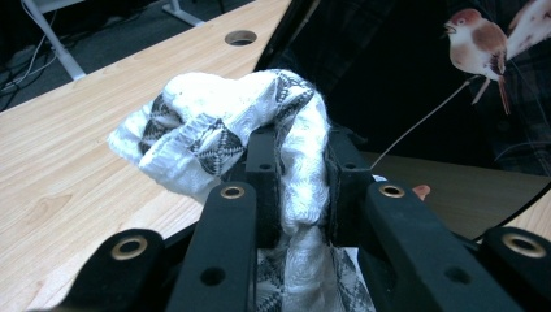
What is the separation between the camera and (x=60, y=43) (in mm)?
1556

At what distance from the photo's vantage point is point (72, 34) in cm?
173.7

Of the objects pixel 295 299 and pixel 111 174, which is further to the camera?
pixel 111 174

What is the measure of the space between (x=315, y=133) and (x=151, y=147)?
55 millimetres

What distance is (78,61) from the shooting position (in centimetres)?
158.2

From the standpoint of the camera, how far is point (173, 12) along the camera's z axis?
1.89 metres

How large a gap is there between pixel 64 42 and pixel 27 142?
1.88m

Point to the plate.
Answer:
(404,72)

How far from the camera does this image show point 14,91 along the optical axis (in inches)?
56.04

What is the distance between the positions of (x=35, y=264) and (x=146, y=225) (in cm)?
8.4

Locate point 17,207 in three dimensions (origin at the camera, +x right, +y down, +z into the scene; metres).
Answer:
(-0.231, 0.046, 0.250)

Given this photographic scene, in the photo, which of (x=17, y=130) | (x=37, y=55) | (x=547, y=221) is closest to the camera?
(x=547, y=221)

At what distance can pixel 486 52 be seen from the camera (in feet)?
0.36

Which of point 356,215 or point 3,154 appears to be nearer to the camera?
point 356,215

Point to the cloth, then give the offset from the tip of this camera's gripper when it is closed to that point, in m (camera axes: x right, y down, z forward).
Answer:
[239, 130], offset (-0.016, -0.004, -0.015)

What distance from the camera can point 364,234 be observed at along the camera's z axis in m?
0.08

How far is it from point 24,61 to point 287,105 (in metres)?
2.14

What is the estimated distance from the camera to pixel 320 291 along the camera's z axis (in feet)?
0.27

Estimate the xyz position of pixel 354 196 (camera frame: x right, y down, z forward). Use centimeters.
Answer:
(2.3, 1.2, 8.1)
